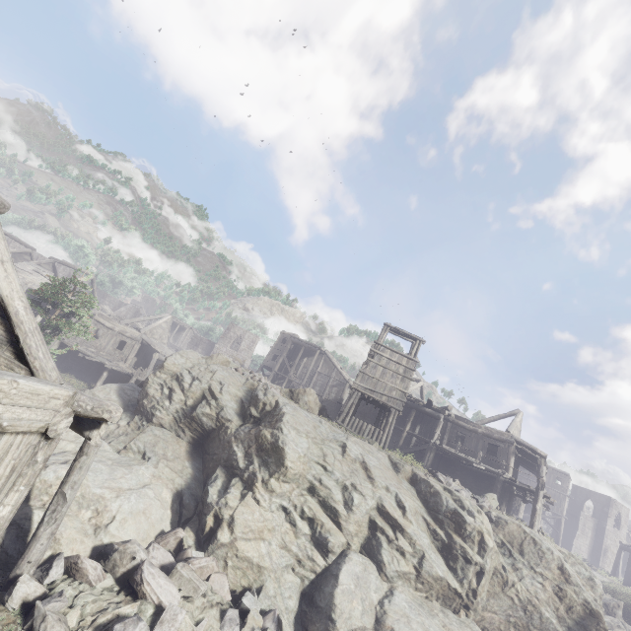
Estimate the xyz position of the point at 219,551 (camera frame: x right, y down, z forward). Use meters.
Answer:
(-3.04, 7.46, 9.97)

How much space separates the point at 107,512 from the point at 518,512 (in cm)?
3901

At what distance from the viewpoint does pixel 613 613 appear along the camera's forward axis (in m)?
26.6

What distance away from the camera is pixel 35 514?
855cm

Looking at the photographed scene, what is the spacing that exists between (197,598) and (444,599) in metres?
10.0

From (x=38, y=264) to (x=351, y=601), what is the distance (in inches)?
1573

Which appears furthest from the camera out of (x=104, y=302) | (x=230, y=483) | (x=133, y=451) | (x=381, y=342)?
(x=104, y=302)

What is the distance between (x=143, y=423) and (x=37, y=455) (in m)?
9.81

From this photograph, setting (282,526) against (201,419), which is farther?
(201,419)

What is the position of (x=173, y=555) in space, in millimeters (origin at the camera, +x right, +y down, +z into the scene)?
(-4466, 7526, 9891)

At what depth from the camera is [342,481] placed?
1270cm

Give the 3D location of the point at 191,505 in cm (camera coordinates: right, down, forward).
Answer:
(-478, 733, 1219)

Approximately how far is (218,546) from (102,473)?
462 centimetres

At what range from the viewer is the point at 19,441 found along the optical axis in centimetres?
544

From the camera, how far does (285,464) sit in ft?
38.5

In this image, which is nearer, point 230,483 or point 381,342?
point 230,483

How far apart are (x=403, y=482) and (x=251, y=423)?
7.65 m

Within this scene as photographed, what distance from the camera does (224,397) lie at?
15.3 meters

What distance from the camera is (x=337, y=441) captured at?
14414mm

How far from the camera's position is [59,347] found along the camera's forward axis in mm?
27859

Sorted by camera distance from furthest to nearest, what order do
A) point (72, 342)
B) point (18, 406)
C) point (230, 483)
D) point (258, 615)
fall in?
point (72, 342), point (230, 483), point (258, 615), point (18, 406)

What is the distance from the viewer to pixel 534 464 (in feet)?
89.1

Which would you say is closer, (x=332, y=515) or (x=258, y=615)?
(x=258, y=615)
